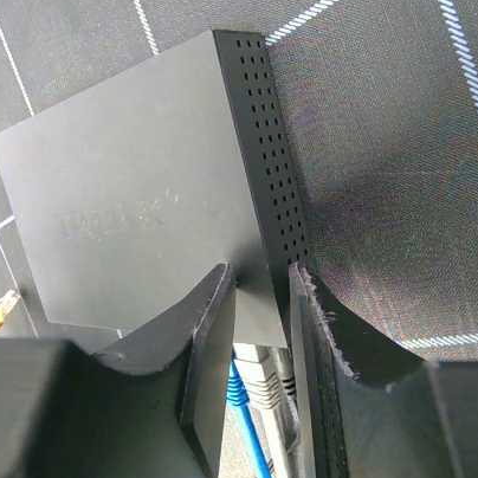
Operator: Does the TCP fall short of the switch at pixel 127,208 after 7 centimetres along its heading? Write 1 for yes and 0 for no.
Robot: 0
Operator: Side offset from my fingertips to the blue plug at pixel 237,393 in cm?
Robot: Left 1.0 centimetres
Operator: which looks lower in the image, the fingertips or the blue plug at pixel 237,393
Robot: The blue plug at pixel 237,393
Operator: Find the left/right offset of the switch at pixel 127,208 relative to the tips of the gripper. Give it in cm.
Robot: Left 5.2 centimetres
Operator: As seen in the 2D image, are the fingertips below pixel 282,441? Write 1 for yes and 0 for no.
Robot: 0
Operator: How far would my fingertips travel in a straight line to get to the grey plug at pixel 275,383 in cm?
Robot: About 5.0 centimetres
